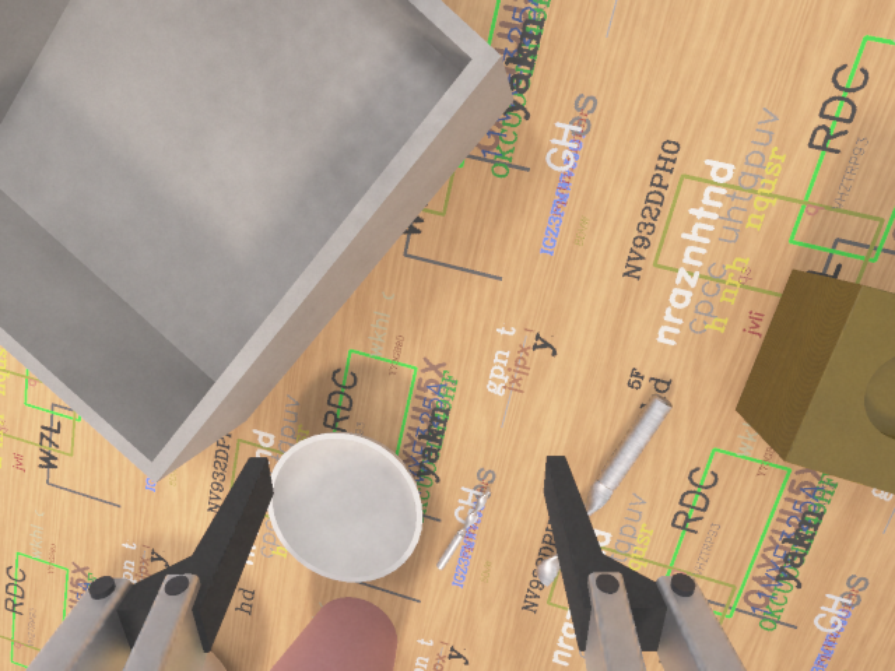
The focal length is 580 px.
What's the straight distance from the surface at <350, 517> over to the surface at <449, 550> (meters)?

About 0.059 metres

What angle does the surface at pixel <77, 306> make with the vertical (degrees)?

About 0°

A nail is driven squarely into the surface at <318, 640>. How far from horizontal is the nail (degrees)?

About 8°

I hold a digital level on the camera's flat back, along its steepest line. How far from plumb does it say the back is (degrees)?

About 75°

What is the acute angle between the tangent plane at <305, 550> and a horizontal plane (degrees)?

About 70°

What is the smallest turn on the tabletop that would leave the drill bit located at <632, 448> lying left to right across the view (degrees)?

About 62°

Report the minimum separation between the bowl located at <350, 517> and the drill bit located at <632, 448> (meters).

About 0.069 metres

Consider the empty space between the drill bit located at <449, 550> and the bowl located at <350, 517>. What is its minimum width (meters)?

About 0.026 metres

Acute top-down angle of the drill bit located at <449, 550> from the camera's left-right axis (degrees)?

About 61°

